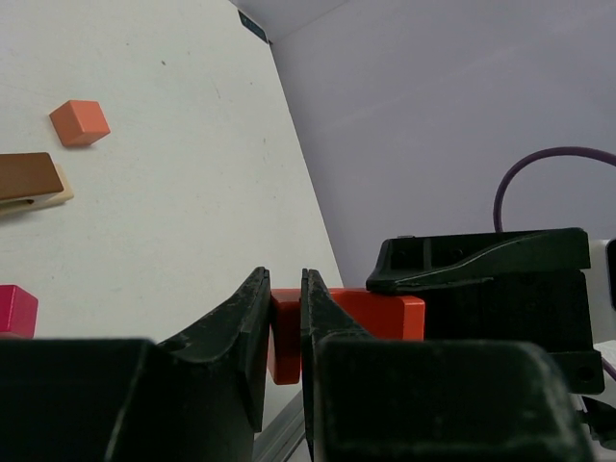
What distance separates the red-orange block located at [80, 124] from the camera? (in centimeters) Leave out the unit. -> 31.5
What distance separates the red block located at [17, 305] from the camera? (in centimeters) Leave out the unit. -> 24.0
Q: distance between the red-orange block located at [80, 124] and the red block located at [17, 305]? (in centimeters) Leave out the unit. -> 15.8
